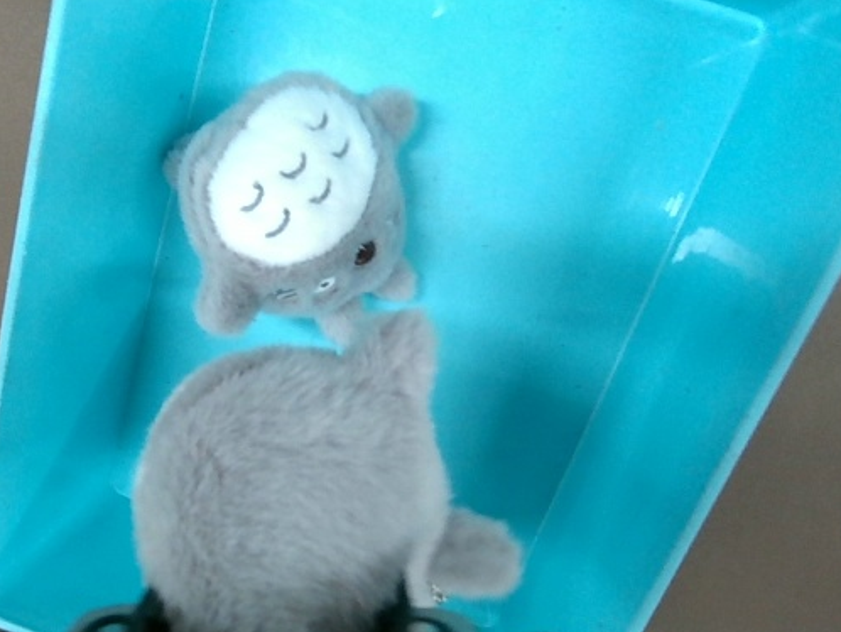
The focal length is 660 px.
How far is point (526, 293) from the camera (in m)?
0.29
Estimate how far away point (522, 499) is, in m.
0.32
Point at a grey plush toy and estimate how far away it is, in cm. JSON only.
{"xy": [287, 185], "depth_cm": 22.9}
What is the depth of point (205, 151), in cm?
23.9
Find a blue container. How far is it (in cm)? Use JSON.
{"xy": [632, 169], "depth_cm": 27.2}
